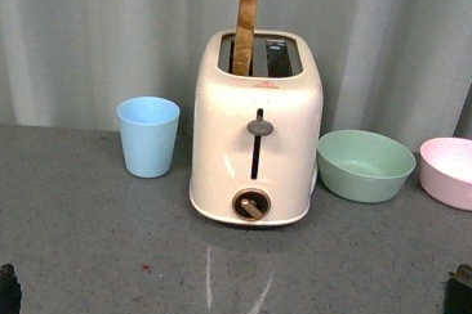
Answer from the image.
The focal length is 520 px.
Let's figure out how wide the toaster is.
Measured across, the toaster comes to 128 mm.
